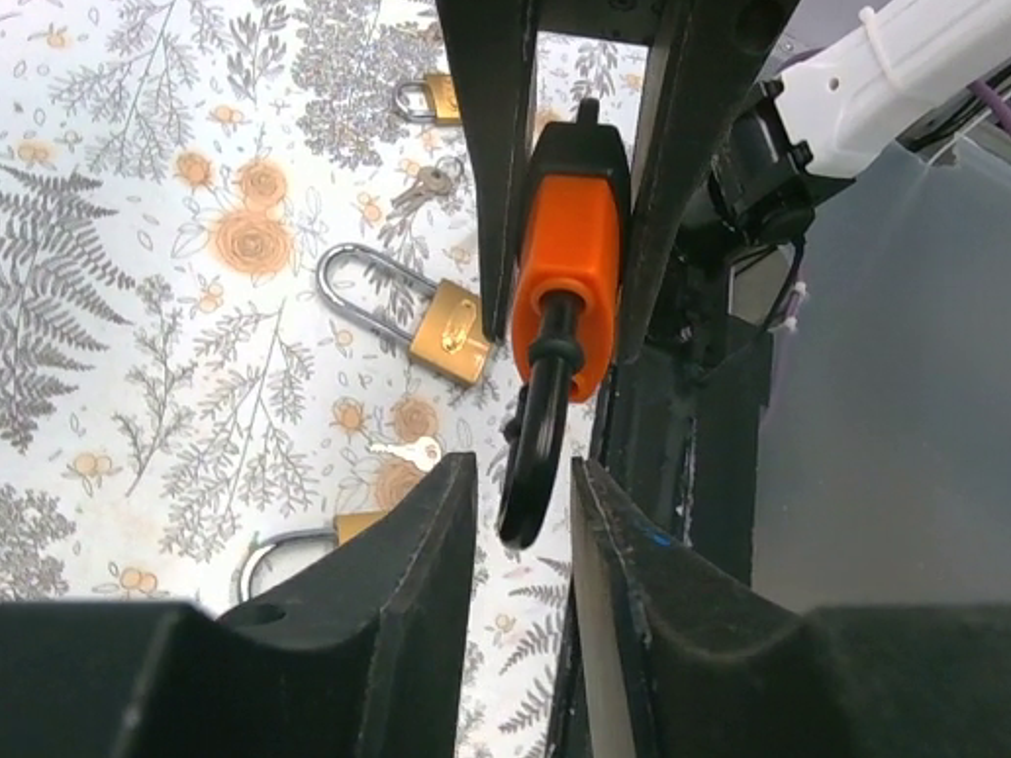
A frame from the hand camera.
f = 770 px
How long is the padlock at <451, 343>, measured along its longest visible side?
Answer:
~11.4 centimeters
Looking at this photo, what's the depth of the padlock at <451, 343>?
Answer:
~46.4 centimeters
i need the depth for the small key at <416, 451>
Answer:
~44.7 centimeters
